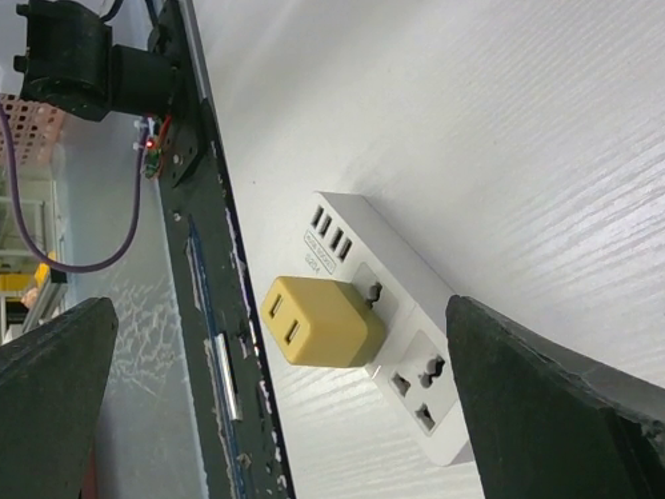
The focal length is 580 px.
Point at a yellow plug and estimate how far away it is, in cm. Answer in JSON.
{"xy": [323, 323], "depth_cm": 25.3}
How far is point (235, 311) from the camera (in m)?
0.455
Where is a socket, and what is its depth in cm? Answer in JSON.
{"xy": [355, 252], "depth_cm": 29.5}
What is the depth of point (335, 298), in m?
0.274
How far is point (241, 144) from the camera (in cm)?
46.5
